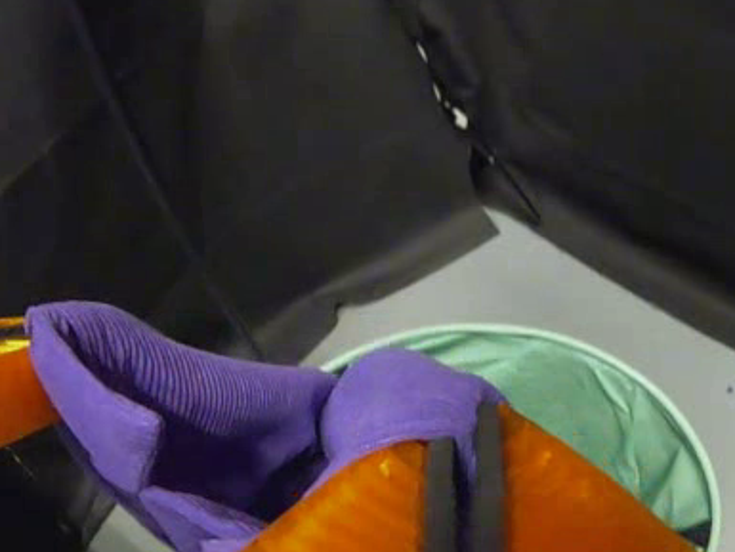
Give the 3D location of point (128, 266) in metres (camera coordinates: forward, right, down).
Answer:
(0.931, -0.380, -0.003)

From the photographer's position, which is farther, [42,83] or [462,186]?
[462,186]

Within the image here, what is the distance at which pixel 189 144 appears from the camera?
0.88m

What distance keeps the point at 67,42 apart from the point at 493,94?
0.64 meters

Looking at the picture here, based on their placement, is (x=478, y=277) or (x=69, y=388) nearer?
(x=69, y=388)

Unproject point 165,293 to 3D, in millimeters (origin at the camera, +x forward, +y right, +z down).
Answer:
(998, -339, 43)

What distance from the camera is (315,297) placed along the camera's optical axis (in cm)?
106.4

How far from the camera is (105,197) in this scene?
84.4 cm

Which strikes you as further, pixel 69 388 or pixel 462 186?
pixel 462 186

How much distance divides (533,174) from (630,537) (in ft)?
3.08

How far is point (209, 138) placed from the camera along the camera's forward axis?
2.923 ft

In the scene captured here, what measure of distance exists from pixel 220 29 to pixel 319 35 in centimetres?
15.5

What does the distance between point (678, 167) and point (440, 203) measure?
1.480 feet

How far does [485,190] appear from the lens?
108.3 cm

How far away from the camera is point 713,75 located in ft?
1.92

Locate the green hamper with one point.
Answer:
(604,403)

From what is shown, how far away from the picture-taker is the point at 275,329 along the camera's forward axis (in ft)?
3.38

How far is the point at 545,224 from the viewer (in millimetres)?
1001
